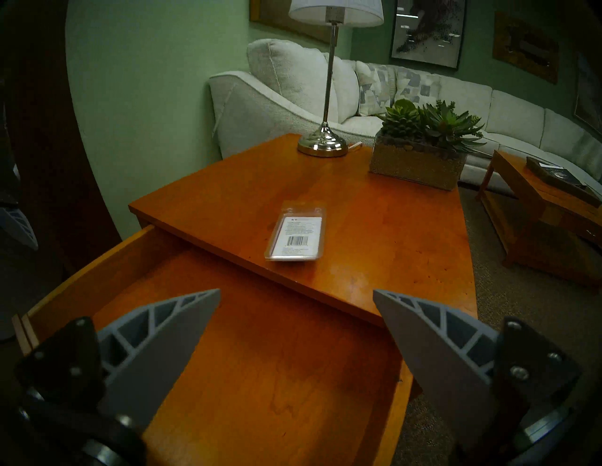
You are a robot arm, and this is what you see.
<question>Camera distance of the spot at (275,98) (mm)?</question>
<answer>842mm.</answer>
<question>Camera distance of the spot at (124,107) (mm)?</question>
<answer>628mm.</answer>
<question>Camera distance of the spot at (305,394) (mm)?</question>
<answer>255mm.</answer>
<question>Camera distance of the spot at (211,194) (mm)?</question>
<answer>430mm.</answer>
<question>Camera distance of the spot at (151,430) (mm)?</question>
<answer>204mm.</answer>
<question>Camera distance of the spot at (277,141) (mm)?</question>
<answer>728mm.</answer>
